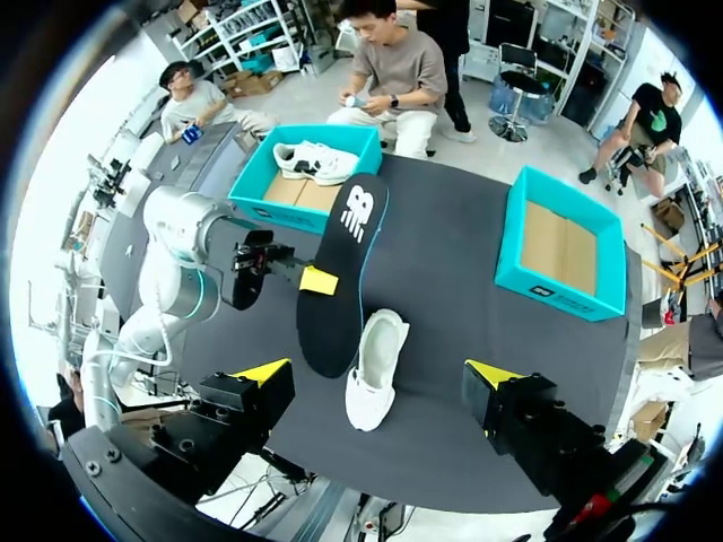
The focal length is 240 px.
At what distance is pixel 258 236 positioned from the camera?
0.264m

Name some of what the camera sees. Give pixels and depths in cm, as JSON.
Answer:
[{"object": "white shoe", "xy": [374, 370], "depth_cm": 44.8}]

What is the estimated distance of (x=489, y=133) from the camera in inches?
63.97

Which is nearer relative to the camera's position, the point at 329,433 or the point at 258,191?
the point at 329,433

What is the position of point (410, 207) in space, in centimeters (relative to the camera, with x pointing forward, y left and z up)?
(63.4, -8.6, 19.6)

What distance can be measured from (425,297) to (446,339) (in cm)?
11.5

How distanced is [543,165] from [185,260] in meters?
2.292

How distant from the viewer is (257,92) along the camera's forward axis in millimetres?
2212

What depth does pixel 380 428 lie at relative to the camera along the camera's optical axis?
50.1 centimetres

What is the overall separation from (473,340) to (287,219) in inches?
22.76

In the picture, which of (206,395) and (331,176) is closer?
(206,395)

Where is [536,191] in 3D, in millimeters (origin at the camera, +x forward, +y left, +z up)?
(541, -449, 248)

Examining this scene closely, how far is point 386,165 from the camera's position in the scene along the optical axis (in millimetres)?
680

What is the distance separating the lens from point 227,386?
0.066 metres

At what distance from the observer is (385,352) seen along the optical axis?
47.5 centimetres

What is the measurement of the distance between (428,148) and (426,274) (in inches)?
57.98

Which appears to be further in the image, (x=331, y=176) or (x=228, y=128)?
(x=228, y=128)

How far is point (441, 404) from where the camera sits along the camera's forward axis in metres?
0.499
